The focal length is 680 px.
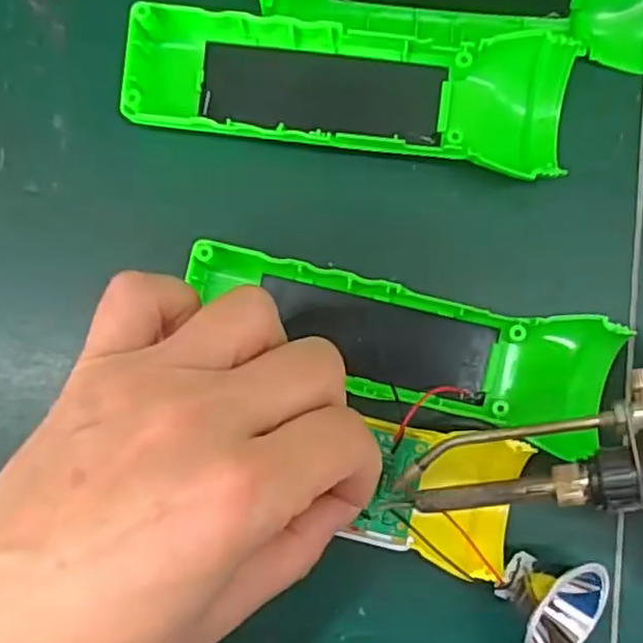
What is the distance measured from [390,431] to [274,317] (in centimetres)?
6.4

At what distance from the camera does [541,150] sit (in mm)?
261

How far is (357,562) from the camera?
0.836 feet

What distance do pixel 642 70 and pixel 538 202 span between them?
0.225 ft

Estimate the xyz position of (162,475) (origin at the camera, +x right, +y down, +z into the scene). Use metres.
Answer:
(-0.038, 0.037, 0.163)

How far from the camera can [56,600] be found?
0.524 feet

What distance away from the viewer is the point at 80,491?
0.171m

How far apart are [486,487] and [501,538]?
4.9 cm

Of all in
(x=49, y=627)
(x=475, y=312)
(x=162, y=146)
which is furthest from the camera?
(x=162, y=146)

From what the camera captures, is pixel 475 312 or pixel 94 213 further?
pixel 94 213

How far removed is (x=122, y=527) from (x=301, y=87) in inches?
7.05

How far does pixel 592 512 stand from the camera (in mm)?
254

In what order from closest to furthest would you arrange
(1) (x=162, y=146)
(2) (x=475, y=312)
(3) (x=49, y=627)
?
(3) (x=49, y=627), (2) (x=475, y=312), (1) (x=162, y=146)

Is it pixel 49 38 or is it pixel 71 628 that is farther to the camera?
pixel 49 38

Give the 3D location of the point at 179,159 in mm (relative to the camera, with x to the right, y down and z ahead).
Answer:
(-54, -62, 269)

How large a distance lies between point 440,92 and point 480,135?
2.2 cm

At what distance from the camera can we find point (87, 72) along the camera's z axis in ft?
0.905

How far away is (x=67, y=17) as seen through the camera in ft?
0.914

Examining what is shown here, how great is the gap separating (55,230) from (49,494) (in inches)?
5.17

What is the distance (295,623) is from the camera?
0.257m

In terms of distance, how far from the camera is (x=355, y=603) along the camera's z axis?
256 mm

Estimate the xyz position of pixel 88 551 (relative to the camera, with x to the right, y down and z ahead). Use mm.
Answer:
(-55, 55, 163)

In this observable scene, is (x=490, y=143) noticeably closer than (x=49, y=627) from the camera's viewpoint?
No
